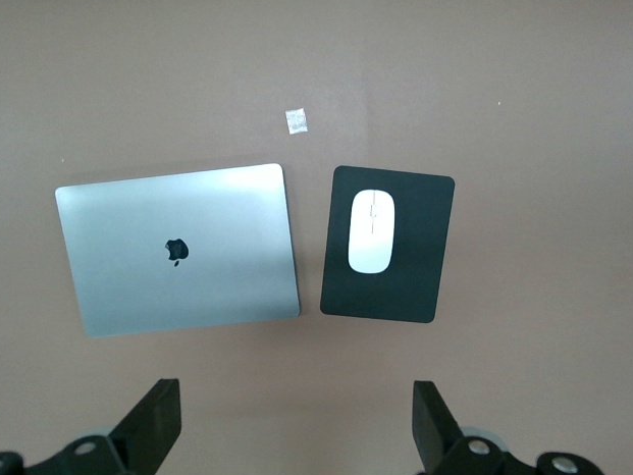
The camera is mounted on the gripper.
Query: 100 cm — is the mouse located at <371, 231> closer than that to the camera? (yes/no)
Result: yes
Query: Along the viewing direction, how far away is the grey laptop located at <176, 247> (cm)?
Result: Estimated at 53.0 cm.
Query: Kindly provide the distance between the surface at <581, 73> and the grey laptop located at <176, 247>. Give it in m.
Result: Close to 0.576 m.
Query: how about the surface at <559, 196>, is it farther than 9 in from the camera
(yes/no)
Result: yes
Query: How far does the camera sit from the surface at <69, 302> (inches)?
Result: The camera is 21.9 in from the surface at <69, 302>.
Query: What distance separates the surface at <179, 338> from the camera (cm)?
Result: Somewhere near 56.3 cm.
